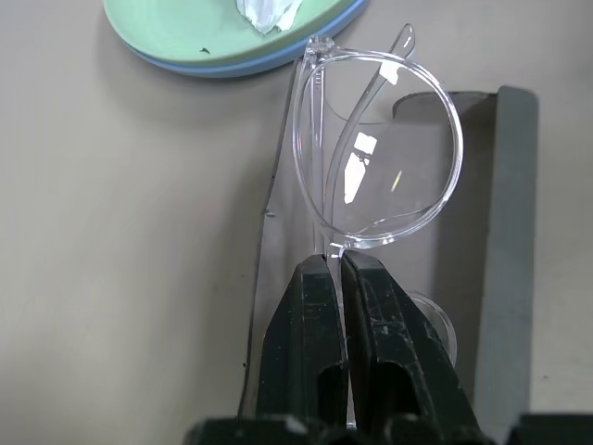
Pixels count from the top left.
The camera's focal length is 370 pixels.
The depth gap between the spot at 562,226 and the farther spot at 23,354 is 4.7 cm.
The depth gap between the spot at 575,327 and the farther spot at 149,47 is 8.3 cm.
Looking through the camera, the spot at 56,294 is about 19.4 cm away.
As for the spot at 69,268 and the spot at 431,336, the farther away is the spot at 69,268.
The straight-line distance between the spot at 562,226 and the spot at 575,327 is 3.8 cm.
